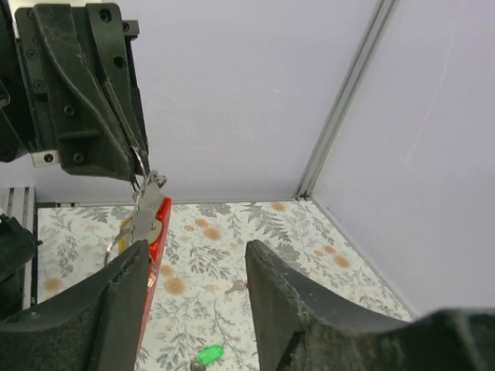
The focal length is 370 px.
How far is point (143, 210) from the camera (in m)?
0.187
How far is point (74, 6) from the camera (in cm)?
22.0
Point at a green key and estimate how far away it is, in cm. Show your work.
Location: (212, 353)
Endpoints: (198, 361), (223, 347)
Size in pixels = sqrt((223 - 198)^2 + (361 - 347)^2) = 29 px
Actual size ≈ 4.6 cm
Distance from the camera = focal length * actual size / size in pixels = 370 * 4.6 / 29 = 58.7 cm
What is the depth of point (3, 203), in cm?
75.1
